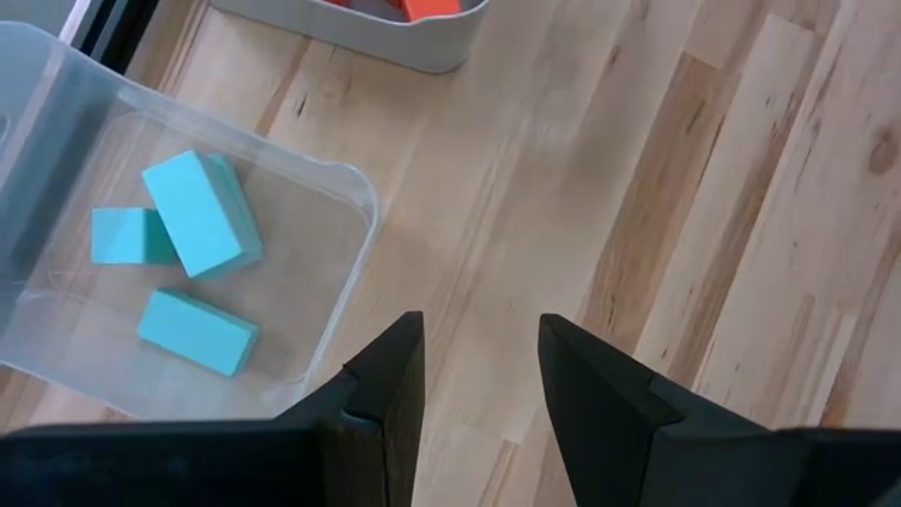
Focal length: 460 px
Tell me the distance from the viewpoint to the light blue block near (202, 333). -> 257 millimetres.
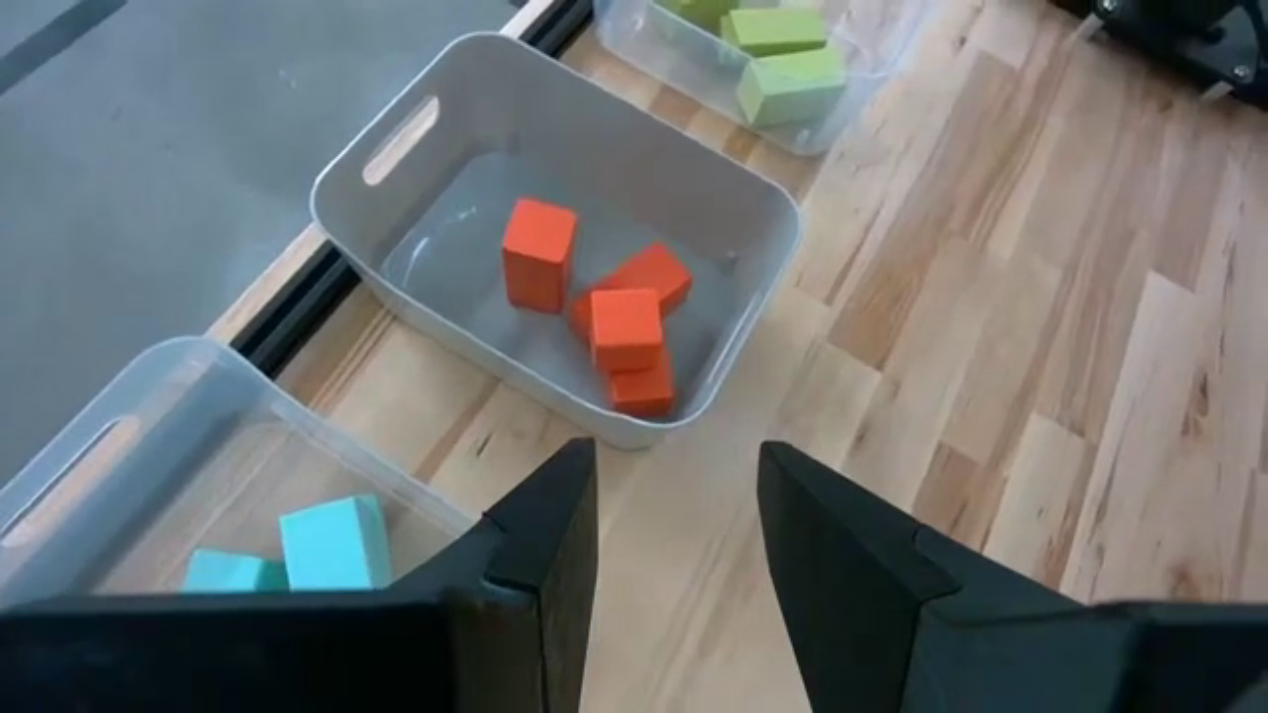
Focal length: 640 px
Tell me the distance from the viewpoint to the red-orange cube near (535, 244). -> 298 millimetres.
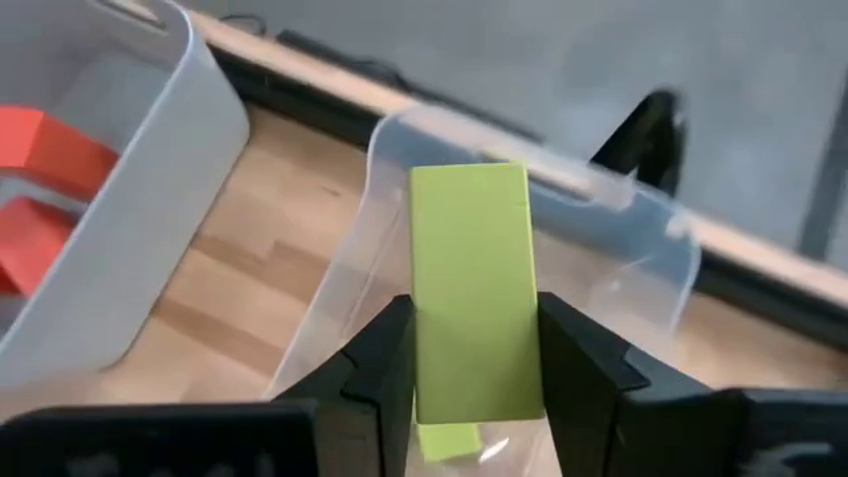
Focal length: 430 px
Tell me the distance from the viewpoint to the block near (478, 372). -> 96 millimetres.
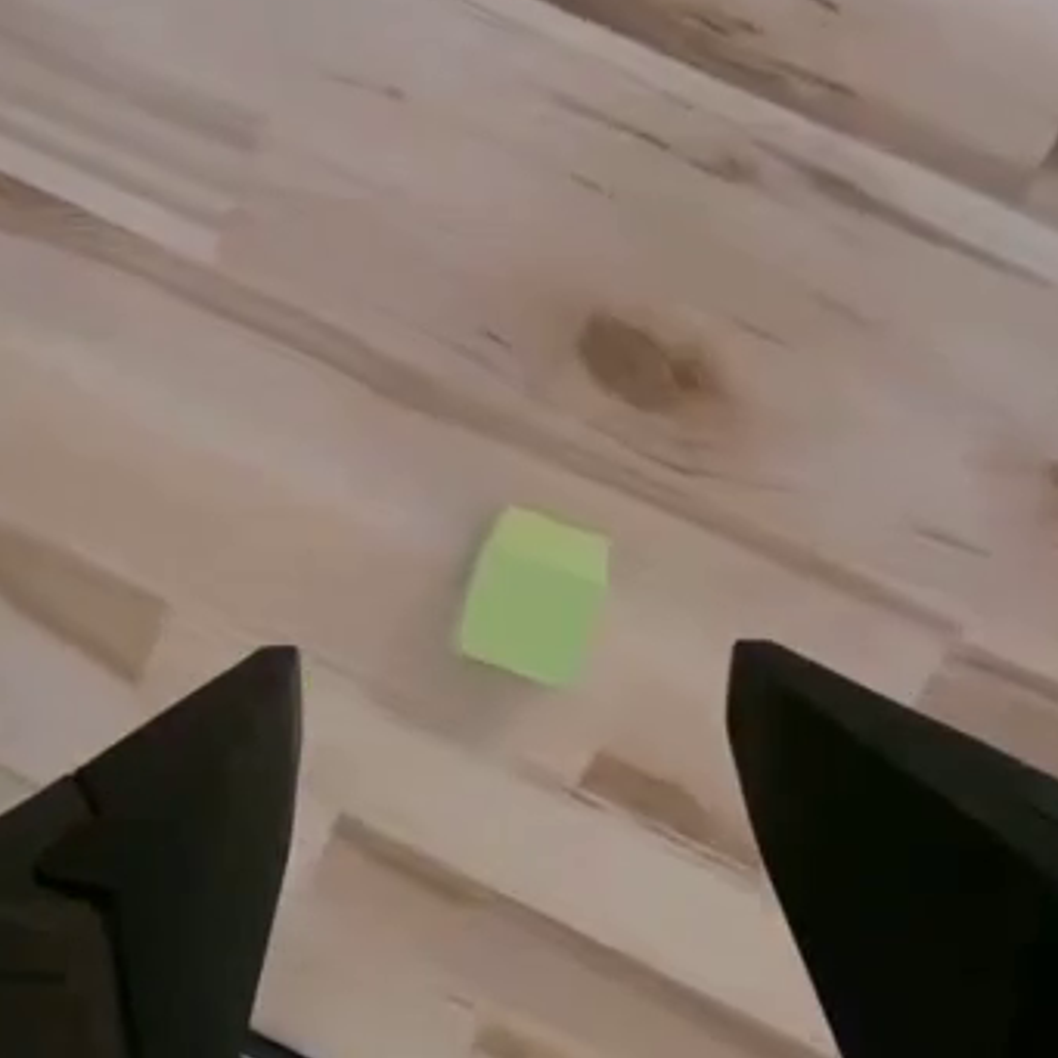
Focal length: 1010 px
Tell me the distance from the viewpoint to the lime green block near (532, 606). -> 237 millimetres.
